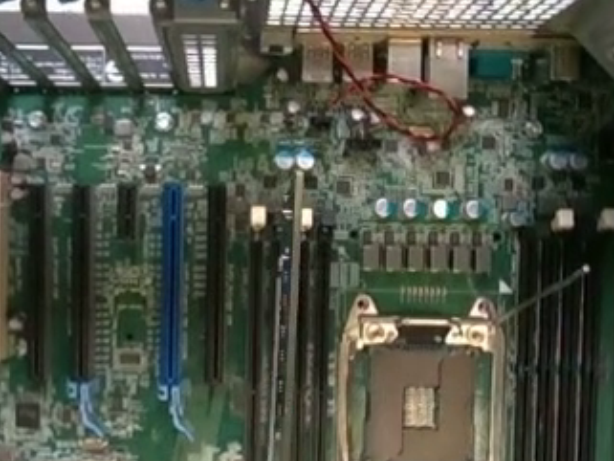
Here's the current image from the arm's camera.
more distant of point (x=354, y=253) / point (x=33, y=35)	point (x=354, y=253)
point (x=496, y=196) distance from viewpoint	363 mm
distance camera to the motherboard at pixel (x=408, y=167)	359 mm
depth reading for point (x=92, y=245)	336 mm
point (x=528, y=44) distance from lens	345 mm
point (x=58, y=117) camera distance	341 mm
